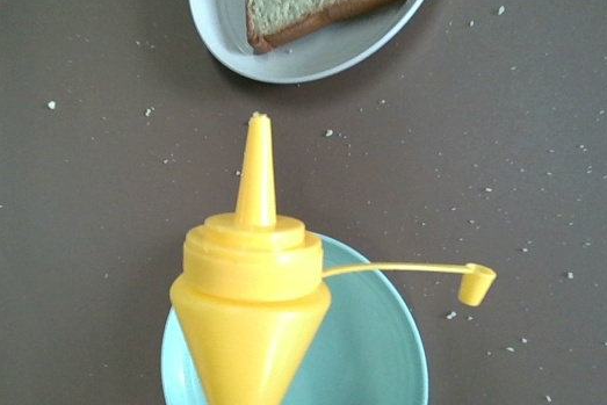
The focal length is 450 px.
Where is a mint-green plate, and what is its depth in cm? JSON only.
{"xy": [358, 396], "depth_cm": 30.3}
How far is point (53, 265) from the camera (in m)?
0.440
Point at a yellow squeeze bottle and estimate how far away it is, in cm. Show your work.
Position in the image: (248, 296)
Edges: (171, 297), (308, 346)
Apparent size = √((308 − 171)² + (346 − 297)²) = 145 px
Actual size ≈ 3.9 cm
Distance = focal length × actual size / apparent size = 450 × 3.9 / 145 = 12.1 cm
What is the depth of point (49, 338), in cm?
43.8
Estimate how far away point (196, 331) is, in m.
0.117
